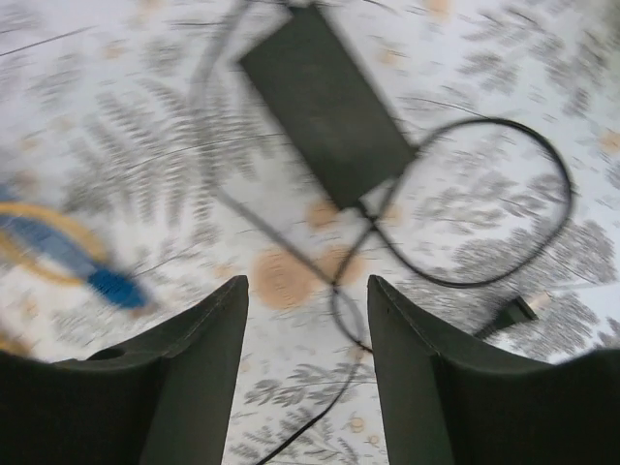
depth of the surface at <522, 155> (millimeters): 242
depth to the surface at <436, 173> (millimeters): 248
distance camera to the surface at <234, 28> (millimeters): 236
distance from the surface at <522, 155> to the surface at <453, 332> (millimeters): 199
